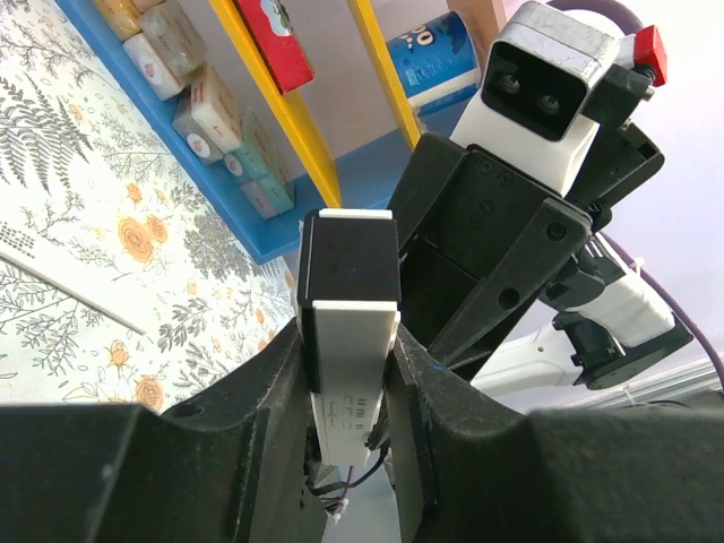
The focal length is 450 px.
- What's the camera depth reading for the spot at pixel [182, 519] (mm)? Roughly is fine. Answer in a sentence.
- The distance from the camera to the spot at pixel [182, 519] comes out to 46 mm.
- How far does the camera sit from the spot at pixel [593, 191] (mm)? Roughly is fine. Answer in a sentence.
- From the look of it, the spot at pixel [593, 191] is 245 mm from the camera.
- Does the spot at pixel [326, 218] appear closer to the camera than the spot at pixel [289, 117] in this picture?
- yes
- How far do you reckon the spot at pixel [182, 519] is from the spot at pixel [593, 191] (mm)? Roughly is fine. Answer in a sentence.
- A straight line from the spot at pixel [182, 519] to the spot at pixel [593, 191] would be 261 mm long.
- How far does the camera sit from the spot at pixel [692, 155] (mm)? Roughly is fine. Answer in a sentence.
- The estimated depth of the spot at pixel [692, 155] from the camera is 722 mm.
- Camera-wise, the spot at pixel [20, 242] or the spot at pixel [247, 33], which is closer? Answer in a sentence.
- Measured from the camera, the closer of the spot at pixel [20, 242] and the spot at pixel [247, 33] is the spot at pixel [20, 242].
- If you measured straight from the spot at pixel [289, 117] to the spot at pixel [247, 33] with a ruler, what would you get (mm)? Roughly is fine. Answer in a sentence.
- Measured point to point, the spot at pixel [289, 117] and the spot at pixel [247, 33] are 99 mm apart.
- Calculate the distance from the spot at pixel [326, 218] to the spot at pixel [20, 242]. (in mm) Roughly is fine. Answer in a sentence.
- distance from the spot at pixel [326, 218] to the spot at pixel [20, 242] is roughly 257 mm
